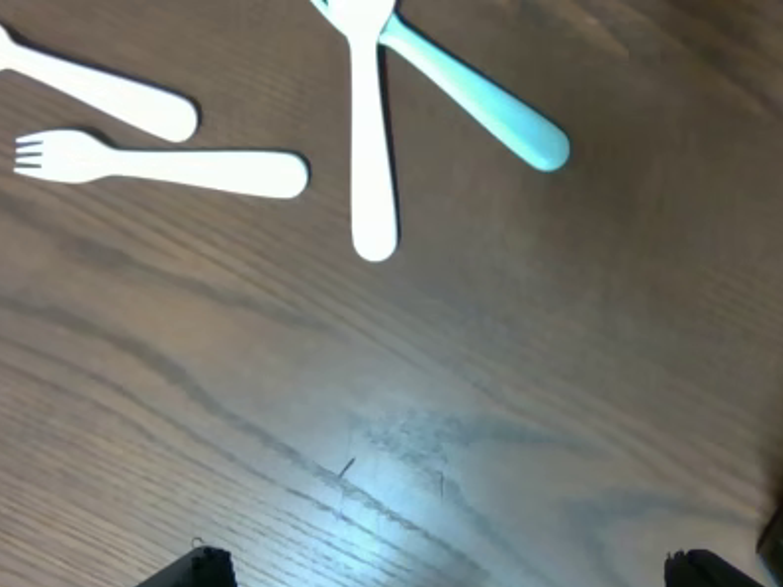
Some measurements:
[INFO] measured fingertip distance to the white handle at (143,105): 32.6 centimetres
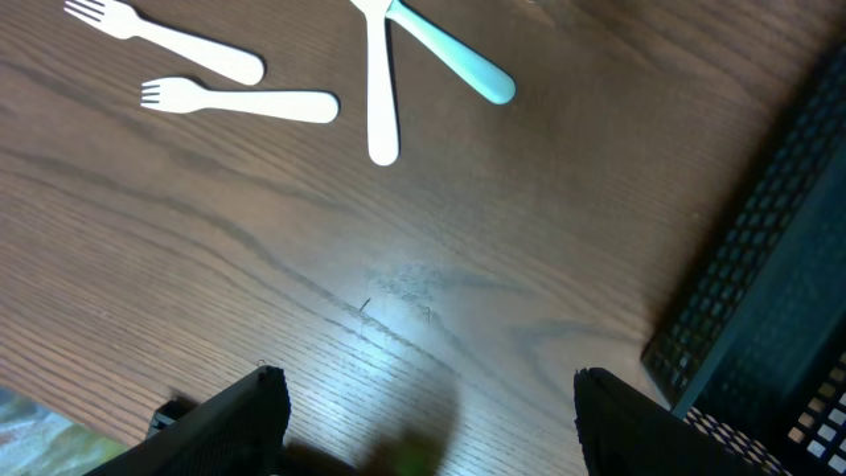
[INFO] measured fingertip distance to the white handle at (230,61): 32.4 centimetres
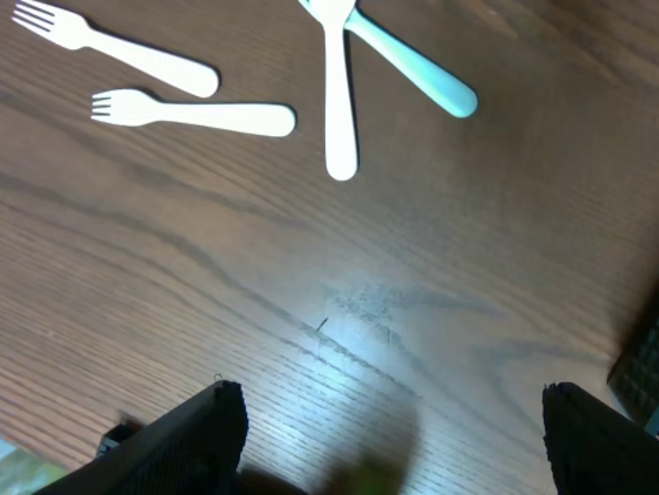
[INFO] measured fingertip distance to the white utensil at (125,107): 34.2 centimetres
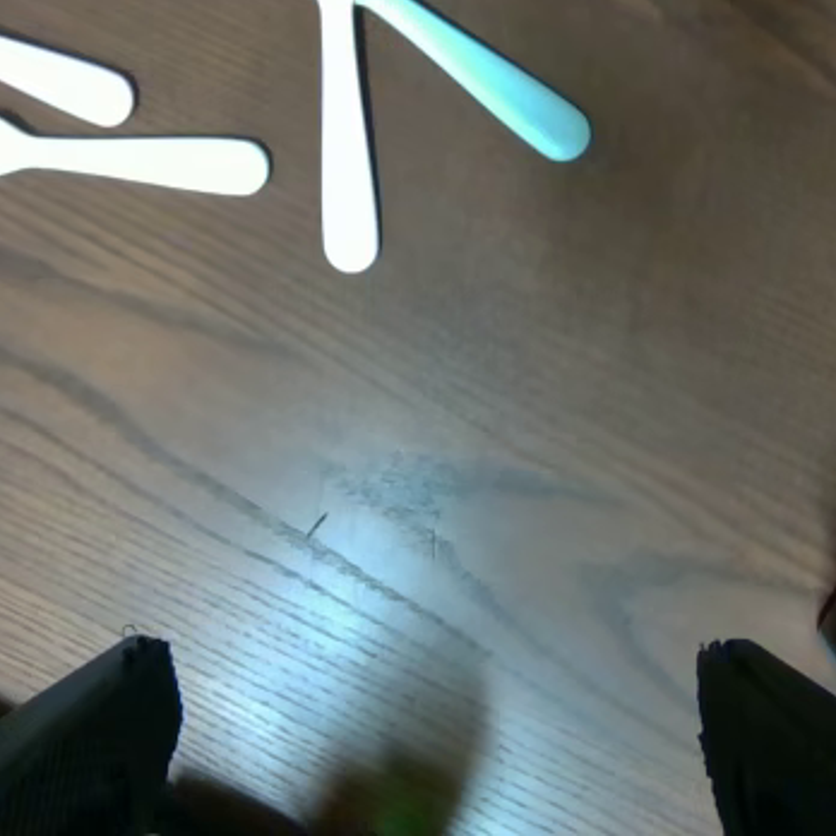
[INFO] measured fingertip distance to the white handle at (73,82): 32.4 centimetres
